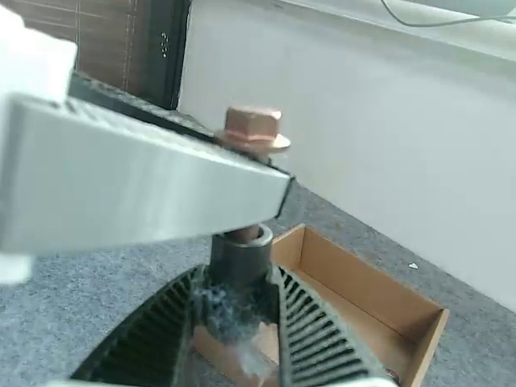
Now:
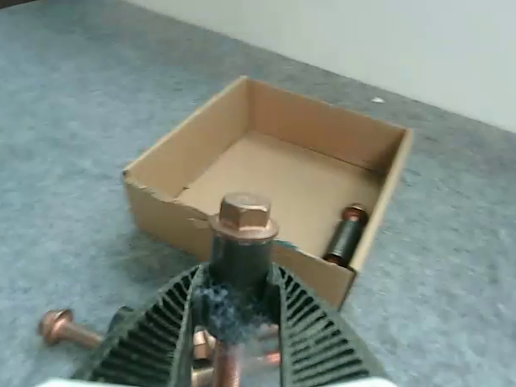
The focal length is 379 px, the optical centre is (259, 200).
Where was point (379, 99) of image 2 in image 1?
[414, 265]
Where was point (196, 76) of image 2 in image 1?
hidden
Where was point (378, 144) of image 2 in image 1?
[415, 314]
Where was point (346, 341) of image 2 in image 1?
on the gripper
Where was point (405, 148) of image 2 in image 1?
[442, 328]
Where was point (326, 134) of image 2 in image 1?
[366, 292]
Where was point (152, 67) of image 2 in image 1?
hidden
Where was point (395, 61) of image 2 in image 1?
[433, 235]
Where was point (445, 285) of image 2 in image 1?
out of view
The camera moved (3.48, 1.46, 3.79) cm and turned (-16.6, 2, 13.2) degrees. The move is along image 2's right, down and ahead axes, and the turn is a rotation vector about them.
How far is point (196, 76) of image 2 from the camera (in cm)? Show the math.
Same point in image 1: hidden, so can't triangulate
Depth ≈ 45.4 cm
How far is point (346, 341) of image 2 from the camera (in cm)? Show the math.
Same point in image 1: it moves with the camera, so can't triangulate
Depth ≈ 9.0 cm
